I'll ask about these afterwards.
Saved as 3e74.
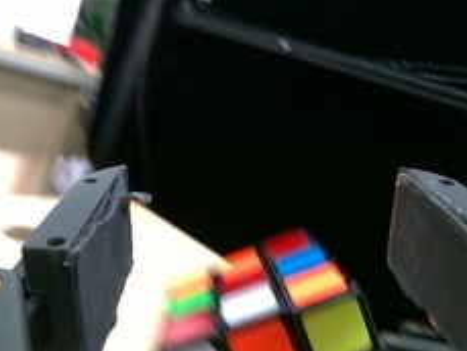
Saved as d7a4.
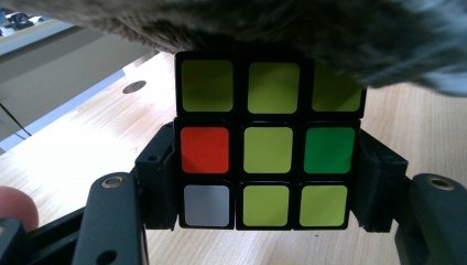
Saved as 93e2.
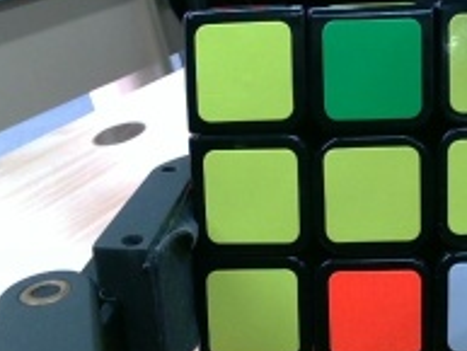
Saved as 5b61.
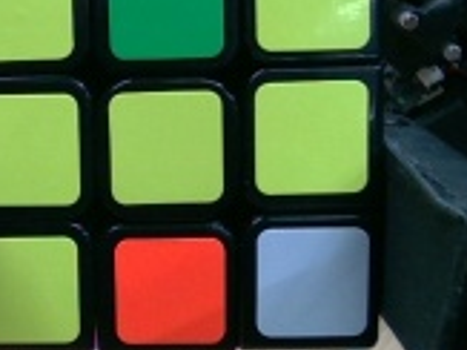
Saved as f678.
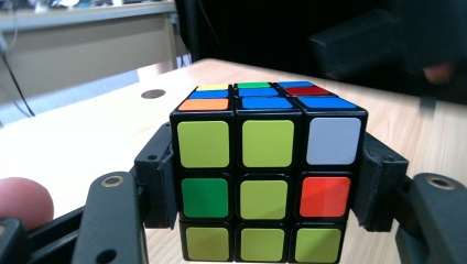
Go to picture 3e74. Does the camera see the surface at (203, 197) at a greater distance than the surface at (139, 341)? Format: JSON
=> {"value": true}
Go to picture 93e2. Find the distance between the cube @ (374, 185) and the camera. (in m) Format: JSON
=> {"value_m": 0.08}
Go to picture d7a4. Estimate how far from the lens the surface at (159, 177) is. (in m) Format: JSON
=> {"value_m": 0.07}
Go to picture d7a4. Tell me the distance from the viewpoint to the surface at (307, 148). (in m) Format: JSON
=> {"value_m": 0.08}
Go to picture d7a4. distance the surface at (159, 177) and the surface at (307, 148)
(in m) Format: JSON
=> {"value_m": 0.05}
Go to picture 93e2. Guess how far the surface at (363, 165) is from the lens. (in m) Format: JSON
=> {"value_m": 0.08}
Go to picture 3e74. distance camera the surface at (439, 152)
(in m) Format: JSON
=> {"value_m": 1.15}
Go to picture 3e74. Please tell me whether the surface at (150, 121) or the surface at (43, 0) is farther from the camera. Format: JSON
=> {"value": "surface at (43, 0)"}
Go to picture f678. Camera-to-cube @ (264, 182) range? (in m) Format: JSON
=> {"value_m": 0.08}
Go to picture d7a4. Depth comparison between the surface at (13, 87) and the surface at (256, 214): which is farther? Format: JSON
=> {"value": "surface at (13, 87)"}
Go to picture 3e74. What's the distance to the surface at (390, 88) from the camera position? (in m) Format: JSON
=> {"value_m": 1.19}
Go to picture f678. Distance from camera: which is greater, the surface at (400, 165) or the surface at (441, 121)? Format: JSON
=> {"value": "surface at (441, 121)"}
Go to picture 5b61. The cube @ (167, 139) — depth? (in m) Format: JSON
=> {"value_m": 0.09}
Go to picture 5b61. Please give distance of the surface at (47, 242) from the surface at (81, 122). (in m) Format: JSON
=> {"value_m": 0.02}
